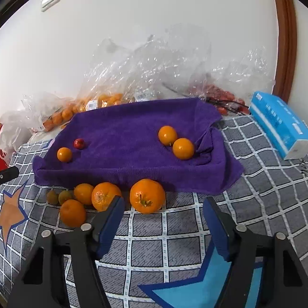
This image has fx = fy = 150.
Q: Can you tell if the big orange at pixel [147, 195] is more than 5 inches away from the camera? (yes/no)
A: Yes
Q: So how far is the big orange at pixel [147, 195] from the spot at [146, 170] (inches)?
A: 1.4 inches
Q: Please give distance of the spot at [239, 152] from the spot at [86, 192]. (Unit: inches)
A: 10.0 inches
